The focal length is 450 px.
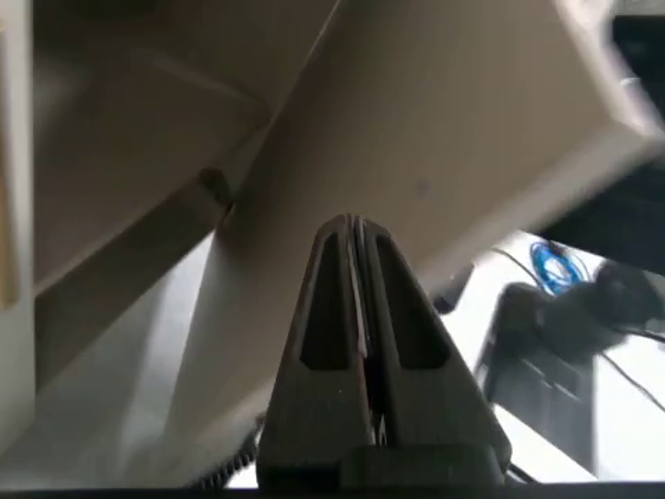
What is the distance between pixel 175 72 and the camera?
53.1 cm

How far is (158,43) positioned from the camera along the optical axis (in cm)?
53.8

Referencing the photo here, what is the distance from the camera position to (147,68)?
510mm

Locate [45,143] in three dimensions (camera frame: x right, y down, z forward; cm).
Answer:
(-26.0, -9.6, 40.0)

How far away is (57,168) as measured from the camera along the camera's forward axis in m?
0.40

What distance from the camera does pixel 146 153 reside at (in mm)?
456

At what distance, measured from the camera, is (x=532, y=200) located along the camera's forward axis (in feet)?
0.54

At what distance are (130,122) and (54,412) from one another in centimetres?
40.4

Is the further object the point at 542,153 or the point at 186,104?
the point at 186,104

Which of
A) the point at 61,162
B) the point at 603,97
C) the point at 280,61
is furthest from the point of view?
the point at 280,61

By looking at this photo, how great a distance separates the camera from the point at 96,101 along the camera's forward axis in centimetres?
45.1

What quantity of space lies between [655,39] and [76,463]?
74.8 cm

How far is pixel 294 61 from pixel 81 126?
25.7 cm

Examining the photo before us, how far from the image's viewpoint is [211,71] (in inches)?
22.30

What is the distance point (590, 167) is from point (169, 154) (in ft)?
1.37

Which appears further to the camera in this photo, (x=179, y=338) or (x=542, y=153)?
(x=179, y=338)

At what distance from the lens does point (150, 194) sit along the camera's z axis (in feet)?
1.44

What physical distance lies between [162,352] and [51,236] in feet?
1.24

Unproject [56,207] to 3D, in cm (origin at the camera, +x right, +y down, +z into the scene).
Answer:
(-23.7, -3.6, 38.0)

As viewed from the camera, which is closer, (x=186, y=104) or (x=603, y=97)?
(x=603, y=97)

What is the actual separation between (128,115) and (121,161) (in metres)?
0.06

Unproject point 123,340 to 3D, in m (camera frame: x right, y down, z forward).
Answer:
(-0.316, 0.137, 0.672)

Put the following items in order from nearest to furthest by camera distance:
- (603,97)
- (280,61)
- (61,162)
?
1. (603,97)
2. (61,162)
3. (280,61)
